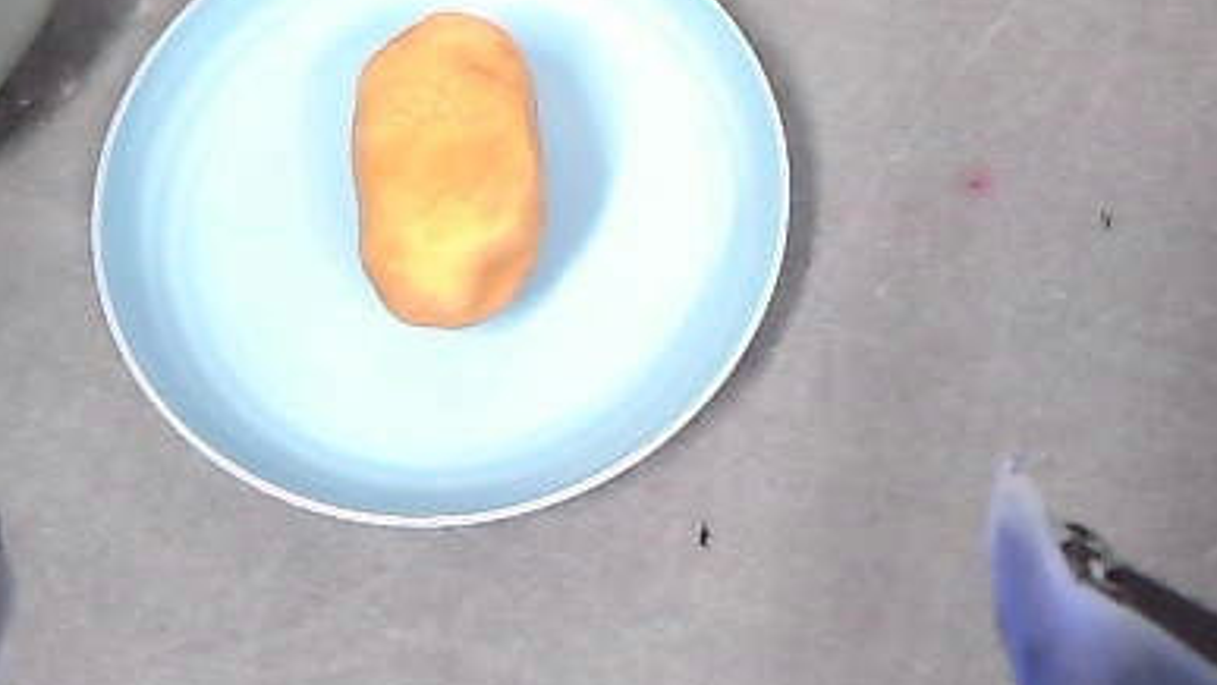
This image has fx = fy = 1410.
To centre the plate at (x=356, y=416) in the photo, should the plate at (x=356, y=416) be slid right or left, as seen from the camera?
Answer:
right
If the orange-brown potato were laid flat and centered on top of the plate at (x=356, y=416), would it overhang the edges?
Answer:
no
